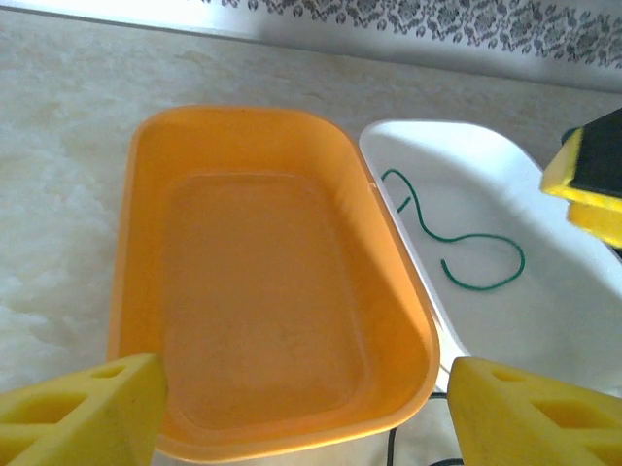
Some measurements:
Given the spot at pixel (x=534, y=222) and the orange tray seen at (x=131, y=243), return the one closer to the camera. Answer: the orange tray seen at (x=131, y=243)
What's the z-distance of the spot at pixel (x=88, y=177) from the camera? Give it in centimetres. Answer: 31 cm
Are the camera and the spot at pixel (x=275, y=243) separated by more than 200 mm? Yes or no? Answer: yes
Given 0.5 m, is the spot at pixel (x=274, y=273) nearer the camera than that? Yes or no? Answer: yes
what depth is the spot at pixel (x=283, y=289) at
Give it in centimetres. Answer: 27 cm
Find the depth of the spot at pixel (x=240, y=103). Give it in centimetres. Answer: 42 cm
